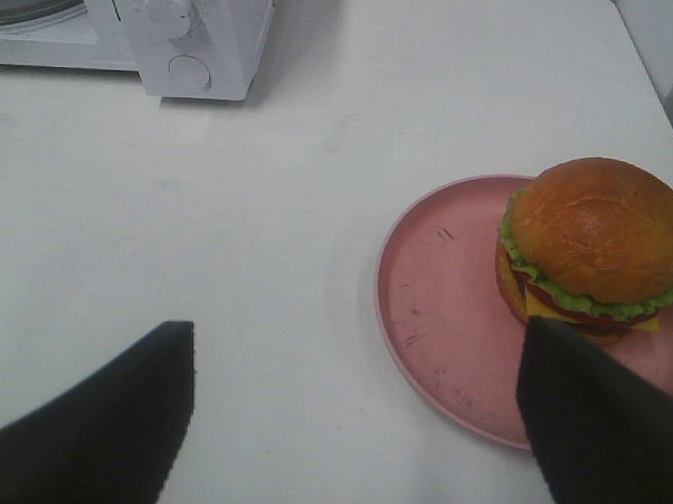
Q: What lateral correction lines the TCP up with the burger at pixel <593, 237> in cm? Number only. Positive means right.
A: +13.5
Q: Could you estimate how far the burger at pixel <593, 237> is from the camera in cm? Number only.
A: 31.4
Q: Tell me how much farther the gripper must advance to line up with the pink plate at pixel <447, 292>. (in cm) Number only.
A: 24.8
